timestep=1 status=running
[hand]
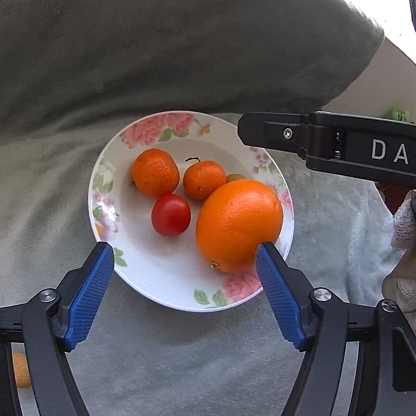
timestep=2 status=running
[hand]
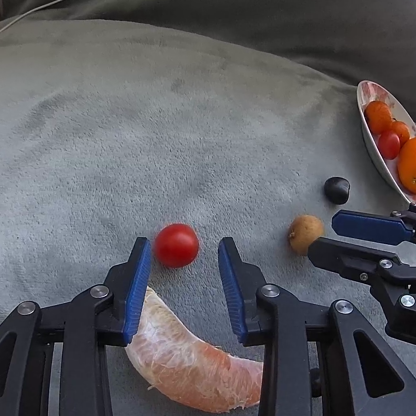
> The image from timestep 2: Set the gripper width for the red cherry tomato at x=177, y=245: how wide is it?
A gripper closing on the red cherry tomato at x=177, y=245 needs an opening of about 1.0 inches.
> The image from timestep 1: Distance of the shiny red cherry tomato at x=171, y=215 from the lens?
The estimated depth of the shiny red cherry tomato at x=171, y=215 from the camera is 7.3 inches.
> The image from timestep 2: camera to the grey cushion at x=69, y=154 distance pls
Looking through the camera, the grey cushion at x=69, y=154 is about 5.9 inches away.
